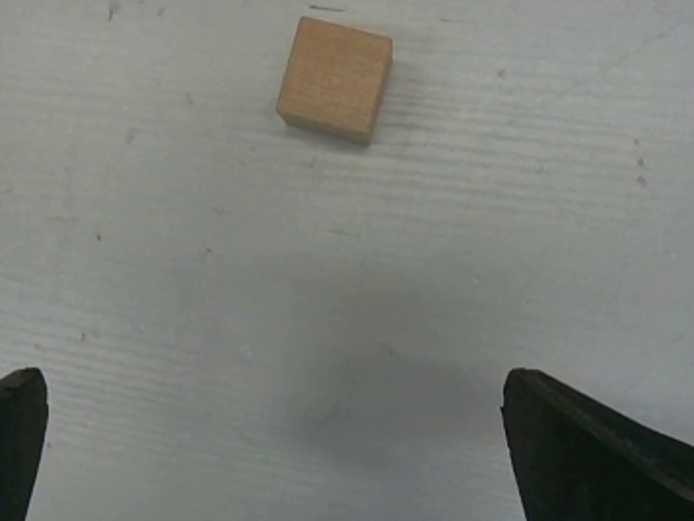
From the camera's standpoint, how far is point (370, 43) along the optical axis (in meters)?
0.19

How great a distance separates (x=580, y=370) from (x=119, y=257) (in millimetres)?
134

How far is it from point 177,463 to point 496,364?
0.10 meters

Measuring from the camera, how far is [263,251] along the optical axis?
0.713 feet

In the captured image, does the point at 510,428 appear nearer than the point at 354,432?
Yes

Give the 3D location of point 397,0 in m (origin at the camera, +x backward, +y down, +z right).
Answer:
(-0.213, -0.071, 0.013)

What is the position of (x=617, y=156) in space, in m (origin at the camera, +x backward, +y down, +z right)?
(-0.210, -0.027, 0.071)

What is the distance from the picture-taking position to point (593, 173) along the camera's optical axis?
0.21 m

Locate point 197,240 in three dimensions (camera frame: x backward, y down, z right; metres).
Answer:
(-0.219, -0.006, -0.043)

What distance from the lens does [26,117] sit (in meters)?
0.22

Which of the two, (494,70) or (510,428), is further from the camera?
(494,70)

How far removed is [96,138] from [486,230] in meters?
0.12

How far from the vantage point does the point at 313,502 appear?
0.715 feet

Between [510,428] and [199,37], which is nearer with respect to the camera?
[510,428]

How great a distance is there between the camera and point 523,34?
211 mm

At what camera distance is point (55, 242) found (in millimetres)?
222

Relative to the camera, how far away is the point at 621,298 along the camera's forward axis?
8.29 inches

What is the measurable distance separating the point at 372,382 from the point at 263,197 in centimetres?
6.1

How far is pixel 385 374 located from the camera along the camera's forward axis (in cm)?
21.6

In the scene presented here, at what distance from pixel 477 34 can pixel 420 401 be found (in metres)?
0.10
